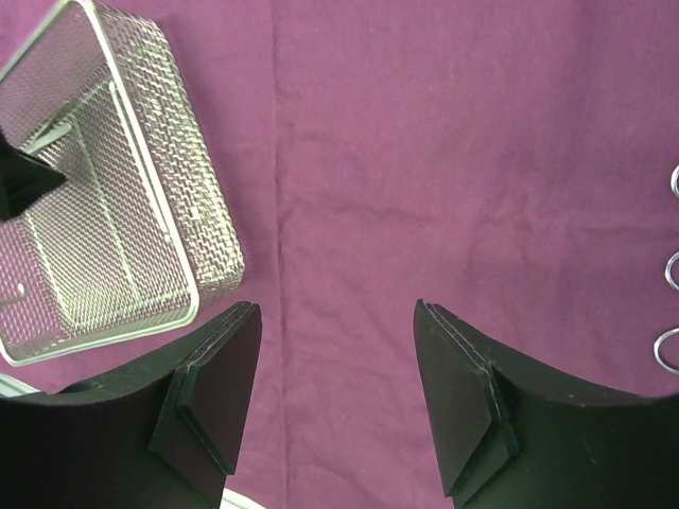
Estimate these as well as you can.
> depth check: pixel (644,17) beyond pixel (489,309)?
No
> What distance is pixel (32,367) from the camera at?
Around 0.602 m
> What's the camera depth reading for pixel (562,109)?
Around 0.218 m
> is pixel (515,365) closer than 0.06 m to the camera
No
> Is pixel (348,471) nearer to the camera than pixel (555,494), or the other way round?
Pixel (555,494)
